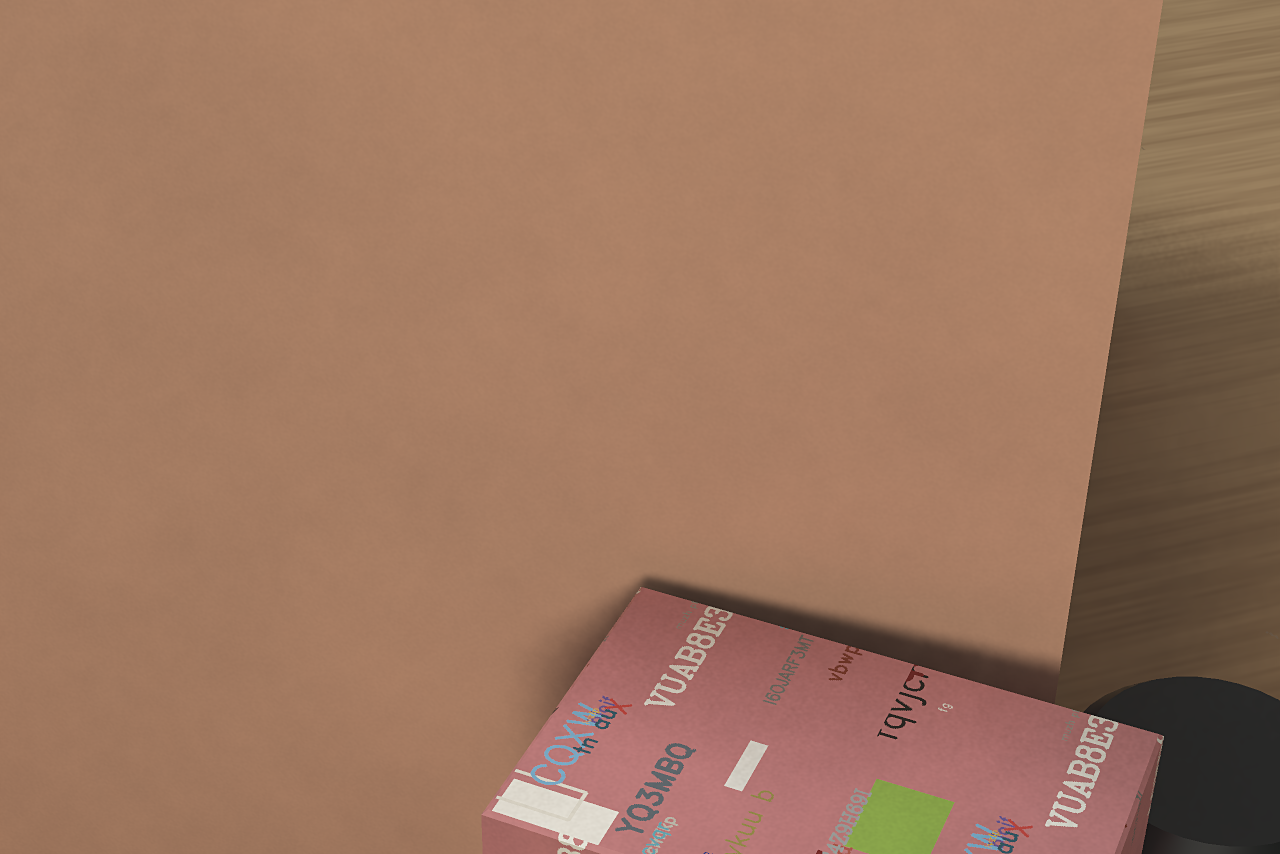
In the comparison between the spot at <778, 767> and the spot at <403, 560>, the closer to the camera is the spot at <778, 767>.
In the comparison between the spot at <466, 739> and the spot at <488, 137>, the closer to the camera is the spot at <488, 137>.
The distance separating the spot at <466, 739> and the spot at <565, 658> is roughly 3 centimetres.
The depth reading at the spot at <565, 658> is 44 centimetres.
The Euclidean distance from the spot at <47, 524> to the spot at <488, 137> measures 14 centimetres.
